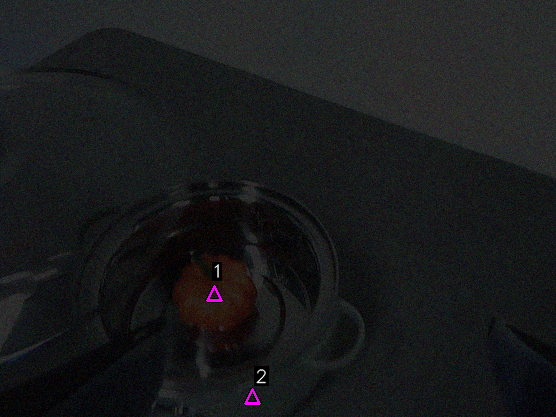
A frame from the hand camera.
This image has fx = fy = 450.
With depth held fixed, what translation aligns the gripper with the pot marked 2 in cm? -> 6.4 centimeters to the left; 18.3 centimeters down
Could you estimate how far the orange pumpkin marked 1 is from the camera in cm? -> 44.7 centimeters
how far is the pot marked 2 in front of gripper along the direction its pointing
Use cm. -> 19.0 centimeters
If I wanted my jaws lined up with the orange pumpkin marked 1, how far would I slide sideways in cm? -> 11.3 centimeters to the left
